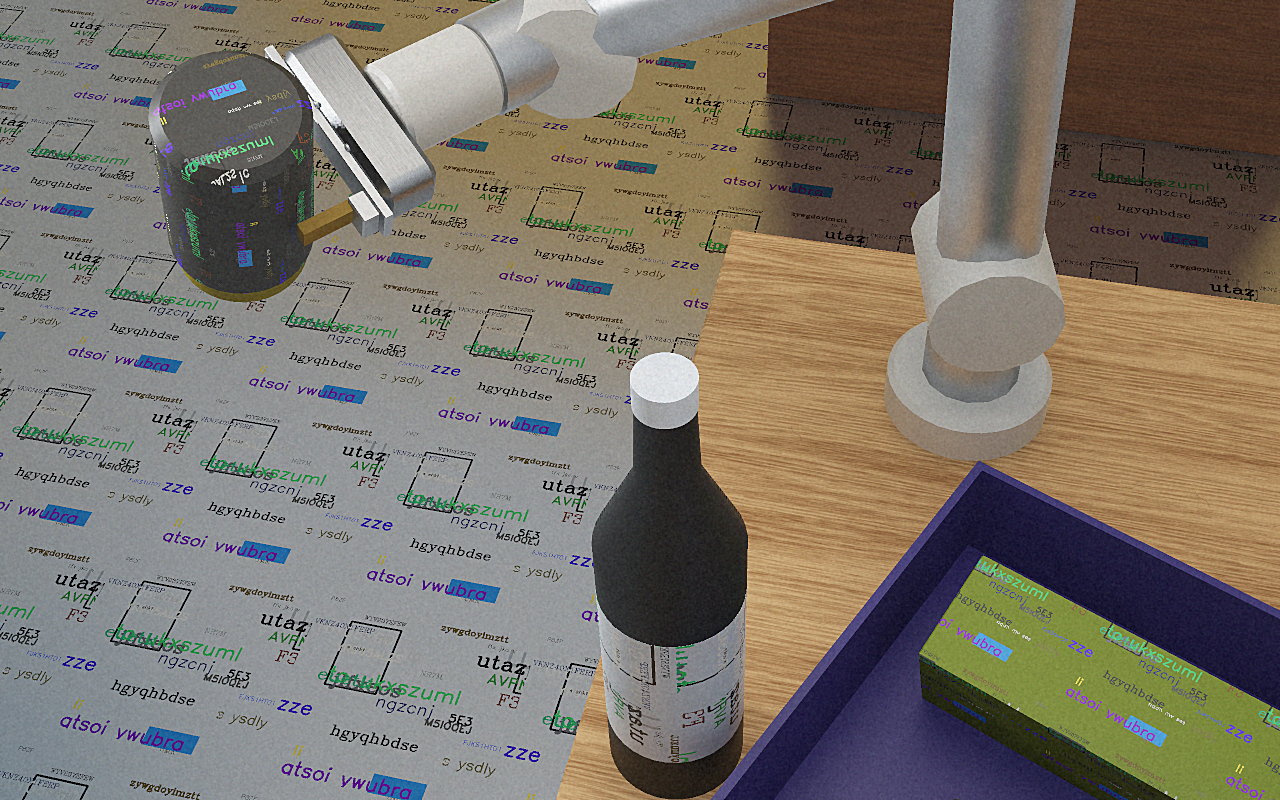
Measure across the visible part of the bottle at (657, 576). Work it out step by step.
Real size ≈ 7.3 cm
Edge pixels: (594, 576), (746, 576)
Apparent size = 746 - 594 = 152 px
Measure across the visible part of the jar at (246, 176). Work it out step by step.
Real size ≈ 8.2 cm
Edge pixels: (158, 176), (313, 176)
Apparent size = 313 - 158 = 155 px
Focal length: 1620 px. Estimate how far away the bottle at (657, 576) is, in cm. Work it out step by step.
Distance from the camera = focal length · real size / apparent size = 1620 · 7.3 / 152 = 77.8 cm
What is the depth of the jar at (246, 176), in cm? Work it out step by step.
Distance from the camera = focal length · real size / apparent size = 1620 · 8.2 / 155 = 85.7 cm
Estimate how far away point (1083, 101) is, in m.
2.539
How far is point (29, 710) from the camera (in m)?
1.922
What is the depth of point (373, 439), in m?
2.194
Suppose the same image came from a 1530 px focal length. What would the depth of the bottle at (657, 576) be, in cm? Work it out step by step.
Distance from the camera = focal length · real size / apparent size = 1530 · 7.3 / 152 = 73.5 cm
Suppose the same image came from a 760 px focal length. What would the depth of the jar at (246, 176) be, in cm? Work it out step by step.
Distance from the camera = focal length · real size / apparent size = 760 · 8.2 / 155 = 40.2 cm
